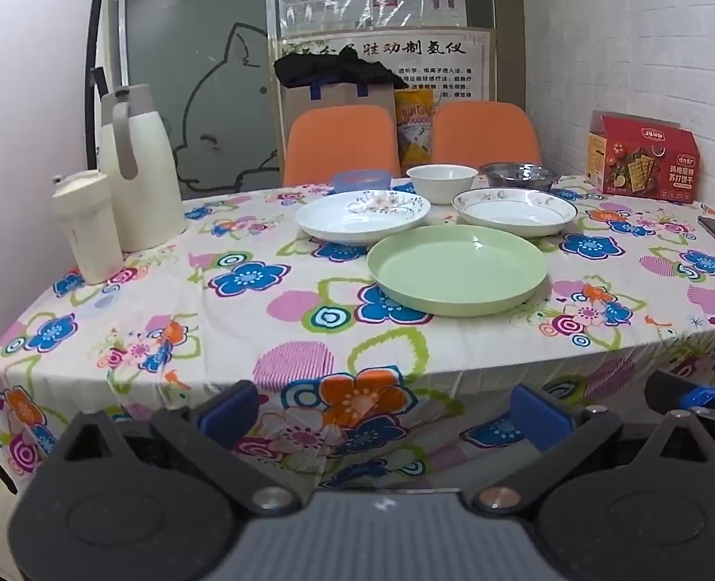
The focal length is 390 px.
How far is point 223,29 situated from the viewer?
1.396 meters

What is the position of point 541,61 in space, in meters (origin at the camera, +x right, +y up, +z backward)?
(0.718, 0.926, -1.230)

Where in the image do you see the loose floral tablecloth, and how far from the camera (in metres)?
(283,319), 0.344 metres

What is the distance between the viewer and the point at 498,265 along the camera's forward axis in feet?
1.317

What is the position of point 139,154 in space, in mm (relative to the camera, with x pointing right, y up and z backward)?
(-330, 201, -489)

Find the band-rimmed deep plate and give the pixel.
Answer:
[514, 211]

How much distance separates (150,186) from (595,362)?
0.612 metres

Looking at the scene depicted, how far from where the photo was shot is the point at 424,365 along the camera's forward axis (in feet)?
0.896

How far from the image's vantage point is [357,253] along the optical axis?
46.0 cm

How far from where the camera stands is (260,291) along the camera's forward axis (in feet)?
1.302

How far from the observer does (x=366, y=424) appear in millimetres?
286

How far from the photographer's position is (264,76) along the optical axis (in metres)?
1.516

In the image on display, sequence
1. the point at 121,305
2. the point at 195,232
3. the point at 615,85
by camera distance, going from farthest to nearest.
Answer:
the point at 615,85 → the point at 195,232 → the point at 121,305

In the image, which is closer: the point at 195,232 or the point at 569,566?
the point at 569,566

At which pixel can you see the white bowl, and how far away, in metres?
(441,181), 0.564 metres

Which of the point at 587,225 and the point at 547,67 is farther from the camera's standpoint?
the point at 547,67

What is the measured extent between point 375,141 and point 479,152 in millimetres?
334

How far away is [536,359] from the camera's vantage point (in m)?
0.264

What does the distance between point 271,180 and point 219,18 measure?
0.851 metres

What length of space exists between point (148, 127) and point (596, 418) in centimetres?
63.1

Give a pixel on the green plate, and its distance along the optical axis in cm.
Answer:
[456,269], 39.9 cm

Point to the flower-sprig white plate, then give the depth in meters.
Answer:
(363, 215), 0.566 meters
